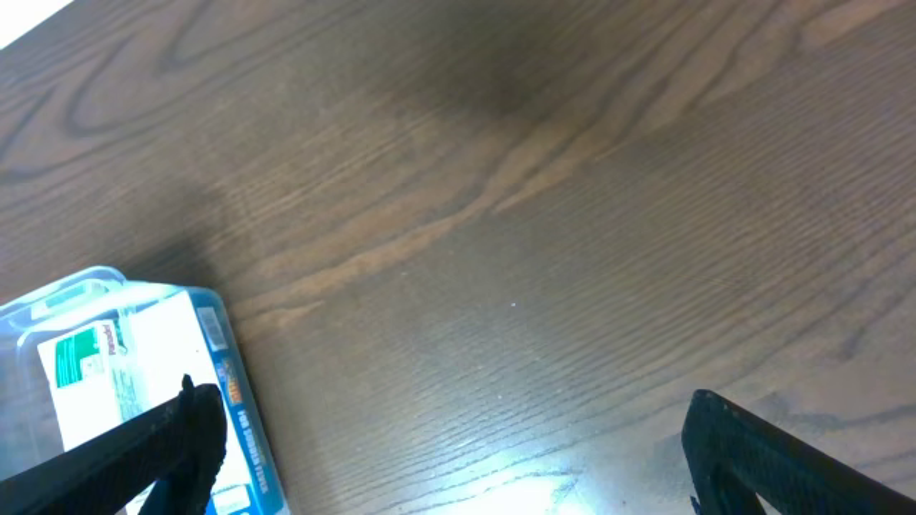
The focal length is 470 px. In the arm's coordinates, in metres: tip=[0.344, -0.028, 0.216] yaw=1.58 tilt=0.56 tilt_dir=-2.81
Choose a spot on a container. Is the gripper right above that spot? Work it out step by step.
Container: pixel (86, 292)
Spot straight below the gripper: (520, 340)
Gap right in the picture ≈ -0.283 m
Gap up in the picture ≈ 0.031 m
Picture right, in the arm's axes = (cos(yaw), sin(yaw)) = (cos(1.58), sin(1.58)) = (-0.009, 1.000)
Picture up, in the arm's axes = (-sin(yaw), cos(yaw)) = (-1.000, -0.009)
Move = gap right × picture right + gap up × picture up = -0.283 × (-0.009, 1.000) + 0.031 × (-1.000, -0.009) = (-0.028, -0.283) m
New position = tip + move = (0.344, -0.028) + (-0.028, -0.283) = (0.316, -0.311) m
Length of the move = √((-0.028)² + (-0.283)²) = 0.284 m
Lined up (within 0.02 m)? 0.284 ≥ 0.02, so no
